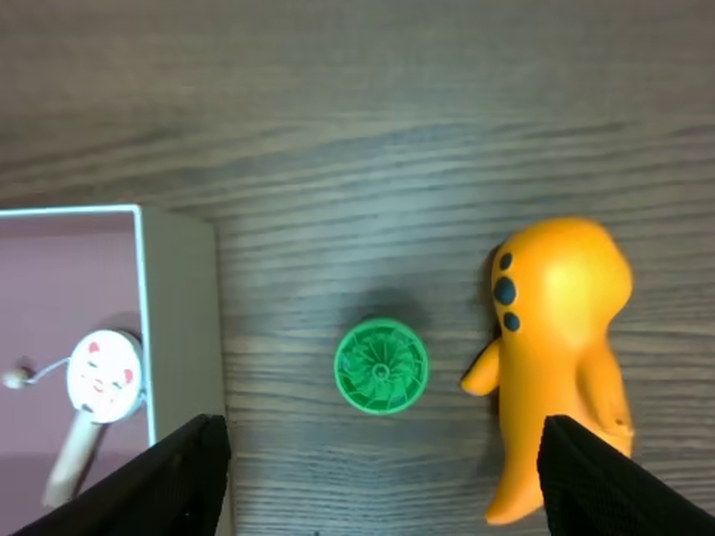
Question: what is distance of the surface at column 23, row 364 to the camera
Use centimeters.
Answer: 28.7 cm from the camera.

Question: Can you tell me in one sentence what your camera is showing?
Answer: An orange toy figure with dark spots and a round green object lie on a wood-grain surface, beside an open box holding a white toy with a face on it, with dark gripper fingers at the bottom corners.

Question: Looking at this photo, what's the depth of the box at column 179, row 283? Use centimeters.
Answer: Somewhere near 23.0 cm.

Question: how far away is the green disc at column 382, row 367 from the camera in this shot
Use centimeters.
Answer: 25.6 cm.

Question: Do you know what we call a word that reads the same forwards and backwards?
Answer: It's called a palindrome.

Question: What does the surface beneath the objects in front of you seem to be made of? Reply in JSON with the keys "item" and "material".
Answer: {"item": "surface", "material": "wood or wood-look laminate"}

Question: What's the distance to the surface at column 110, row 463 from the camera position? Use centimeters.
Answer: Looks like 28.4 cm.

